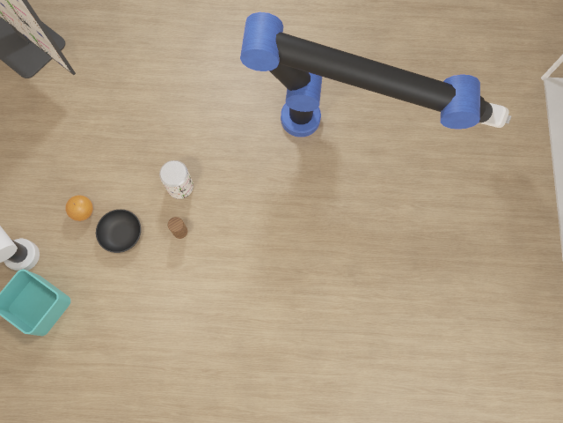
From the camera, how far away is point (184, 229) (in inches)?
54.39

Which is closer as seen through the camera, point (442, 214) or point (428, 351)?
point (428, 351)

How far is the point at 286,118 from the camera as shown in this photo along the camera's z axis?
1.495 meters

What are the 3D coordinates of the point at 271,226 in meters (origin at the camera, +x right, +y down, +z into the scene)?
(-0.028, 0.042, 1.439)

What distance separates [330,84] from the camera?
61.77 inches

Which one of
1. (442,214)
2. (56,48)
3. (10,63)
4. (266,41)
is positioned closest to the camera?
(266,41)

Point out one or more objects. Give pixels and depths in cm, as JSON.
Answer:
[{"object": "bowl", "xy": [118, 231], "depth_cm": 142.4}, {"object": "can", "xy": [176, 179], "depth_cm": 135.7}, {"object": "bin", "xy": [32, 303], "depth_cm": 136.5}, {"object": "cylinder", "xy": [178, 227], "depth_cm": 135.7}]

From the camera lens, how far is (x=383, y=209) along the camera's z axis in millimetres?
1460

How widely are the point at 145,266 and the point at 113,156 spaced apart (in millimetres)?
336

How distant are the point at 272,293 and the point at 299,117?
0.485m

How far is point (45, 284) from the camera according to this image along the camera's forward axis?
130.0 cm

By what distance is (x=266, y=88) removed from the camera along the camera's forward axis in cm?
156.1

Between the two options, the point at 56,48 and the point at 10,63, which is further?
the point at 10,63

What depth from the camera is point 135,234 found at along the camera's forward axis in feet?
4.649

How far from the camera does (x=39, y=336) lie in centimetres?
134.5

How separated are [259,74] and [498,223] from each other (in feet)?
2.658

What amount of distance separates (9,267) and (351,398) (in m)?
0.943

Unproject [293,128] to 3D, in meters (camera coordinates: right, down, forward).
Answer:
(0.034, -0.236, 1.487)
